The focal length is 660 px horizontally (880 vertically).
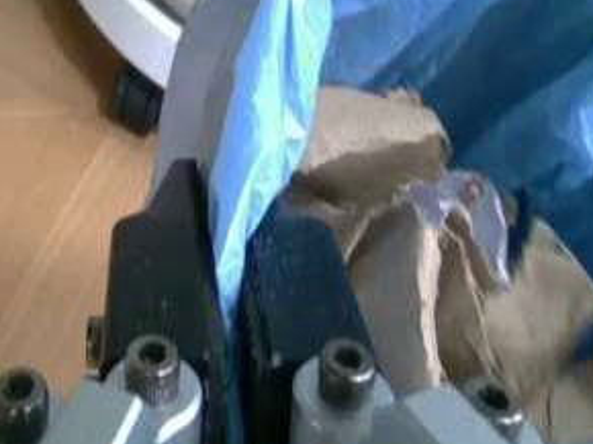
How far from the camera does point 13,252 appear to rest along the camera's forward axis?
51.4cm

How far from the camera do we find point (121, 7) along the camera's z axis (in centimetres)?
57.2

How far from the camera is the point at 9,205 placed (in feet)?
1.75

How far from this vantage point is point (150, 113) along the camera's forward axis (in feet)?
2.03

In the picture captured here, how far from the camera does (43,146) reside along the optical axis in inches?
22.71
